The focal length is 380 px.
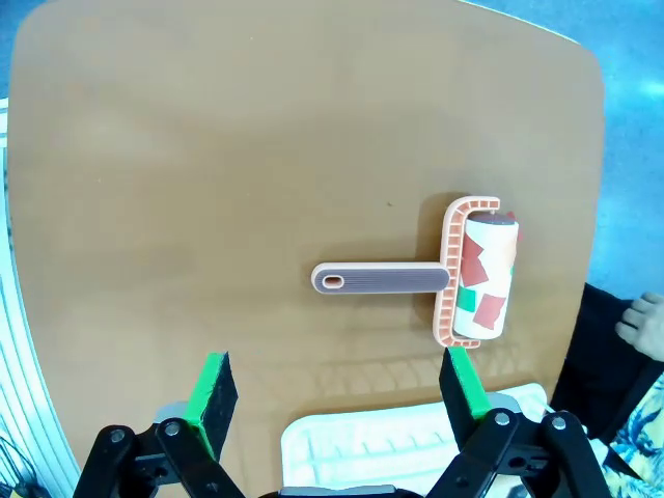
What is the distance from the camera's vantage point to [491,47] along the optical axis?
280 millimetres

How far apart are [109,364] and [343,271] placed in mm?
234

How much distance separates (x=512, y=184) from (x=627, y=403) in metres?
0.41

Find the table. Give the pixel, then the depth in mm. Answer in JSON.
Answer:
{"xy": [208, 157], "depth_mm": 269}

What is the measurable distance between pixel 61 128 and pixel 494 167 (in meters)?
0.37

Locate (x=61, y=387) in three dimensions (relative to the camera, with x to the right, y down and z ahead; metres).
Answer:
(-0.273, 0.134, 0.294)

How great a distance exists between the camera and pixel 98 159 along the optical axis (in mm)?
253

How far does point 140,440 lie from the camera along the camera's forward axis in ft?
0.30

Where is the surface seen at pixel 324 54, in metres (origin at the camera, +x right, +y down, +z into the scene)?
(-0.006, -0.154, 0.262)

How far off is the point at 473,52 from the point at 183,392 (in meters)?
0.40

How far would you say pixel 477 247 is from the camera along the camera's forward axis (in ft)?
0.93

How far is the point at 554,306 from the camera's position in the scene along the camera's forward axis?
363 mm

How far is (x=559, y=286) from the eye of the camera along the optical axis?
35.7cm

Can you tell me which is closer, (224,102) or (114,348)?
(224,102)

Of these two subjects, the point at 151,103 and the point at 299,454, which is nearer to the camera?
the point at 151,103

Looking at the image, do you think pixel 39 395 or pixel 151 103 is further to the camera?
pixel 39 395

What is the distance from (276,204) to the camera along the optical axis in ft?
0.94

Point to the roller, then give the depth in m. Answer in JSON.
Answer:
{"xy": [480, 278], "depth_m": 0.289}

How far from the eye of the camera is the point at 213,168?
272 mm
